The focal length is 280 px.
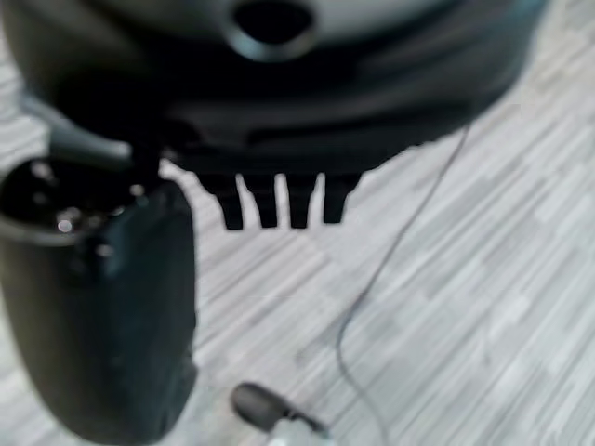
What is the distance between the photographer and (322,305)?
0.642 metres

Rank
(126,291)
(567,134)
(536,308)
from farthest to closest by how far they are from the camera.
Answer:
1. (567,134)
2. (536,308)
3. (126,291)

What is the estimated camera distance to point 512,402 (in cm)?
62.0

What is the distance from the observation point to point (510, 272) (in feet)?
2.417

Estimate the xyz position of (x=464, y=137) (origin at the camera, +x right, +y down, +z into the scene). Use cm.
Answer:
(53.5, -30.0, 88.4)

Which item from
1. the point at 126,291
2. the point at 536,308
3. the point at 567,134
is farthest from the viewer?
the point at 567,134

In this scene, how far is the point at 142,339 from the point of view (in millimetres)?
76

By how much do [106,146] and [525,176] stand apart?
110.8cm

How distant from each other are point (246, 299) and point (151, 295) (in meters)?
0.578

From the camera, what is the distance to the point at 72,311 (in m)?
0.062

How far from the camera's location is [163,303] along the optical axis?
79 millimetres

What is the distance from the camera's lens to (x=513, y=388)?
0.630m

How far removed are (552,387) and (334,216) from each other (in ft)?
2.819

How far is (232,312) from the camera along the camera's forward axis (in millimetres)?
619

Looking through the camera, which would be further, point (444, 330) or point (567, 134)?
point (567, 134)

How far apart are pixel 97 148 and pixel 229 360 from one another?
0.598 m

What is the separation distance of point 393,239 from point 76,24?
0.753 m

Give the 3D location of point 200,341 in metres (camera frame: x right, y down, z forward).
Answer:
(-0.201, 0.232, 0.592)

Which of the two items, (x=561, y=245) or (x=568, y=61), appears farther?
(x=568, y=61)

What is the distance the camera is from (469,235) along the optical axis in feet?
2.509

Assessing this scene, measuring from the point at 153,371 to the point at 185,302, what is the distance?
2.1 centimetres

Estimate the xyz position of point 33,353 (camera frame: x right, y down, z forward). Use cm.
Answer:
(-6.4, 3.0, 6.7)

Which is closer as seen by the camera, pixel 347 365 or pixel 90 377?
pixel 90 377
